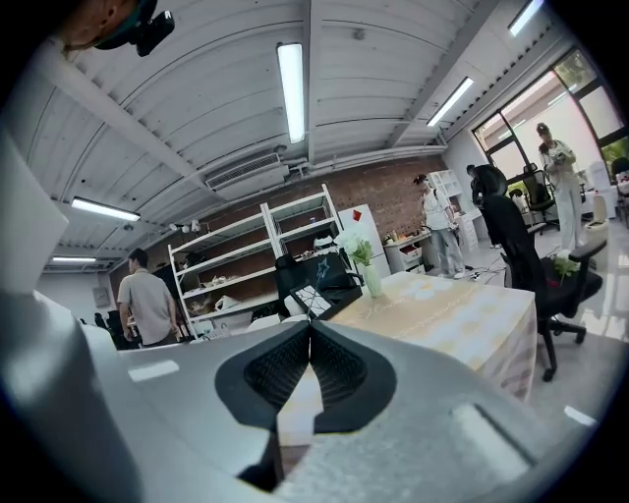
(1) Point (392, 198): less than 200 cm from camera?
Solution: Nope
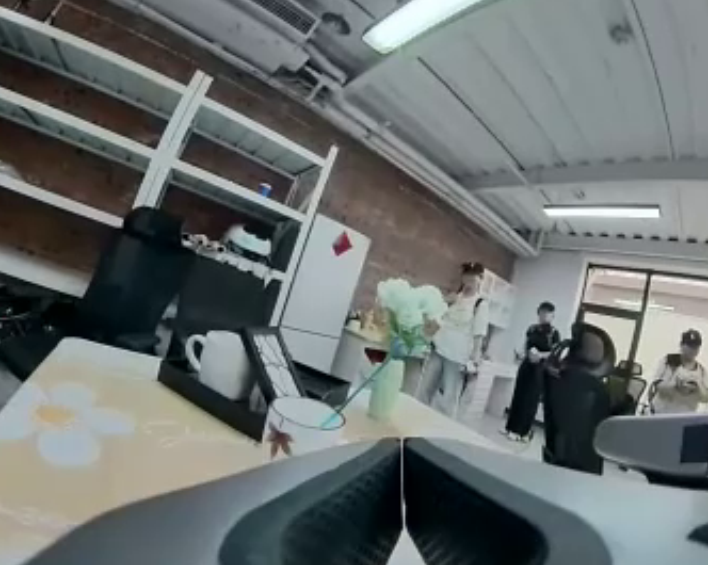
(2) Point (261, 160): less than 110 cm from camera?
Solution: Nope
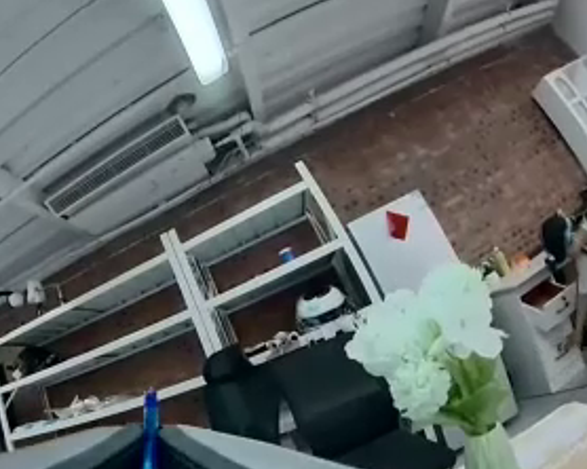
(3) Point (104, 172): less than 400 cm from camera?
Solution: Yep
